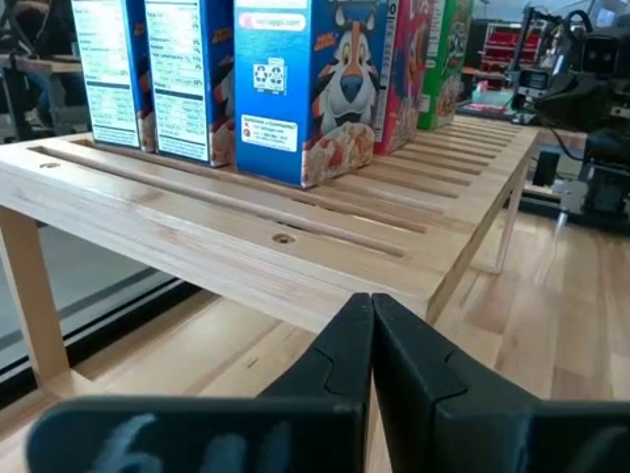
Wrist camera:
The camera is separated from the spot at <457, 160> by 27.7cm.
The distance from the camera to the spot at <419, 372> is 6.5cm.
In this photo, of the spot at <181, 318> and the spot at <194, 25>, the one closer to the camera is the spot at <194, 25>.
In camera coordinates, the spot at <440, 95> has a depth of 36.5cm.
In camera coordinates, the spot at <194, 325> has a depth of 38.0cm.
The depth of the spot at <208, 217> is 16.5cm.
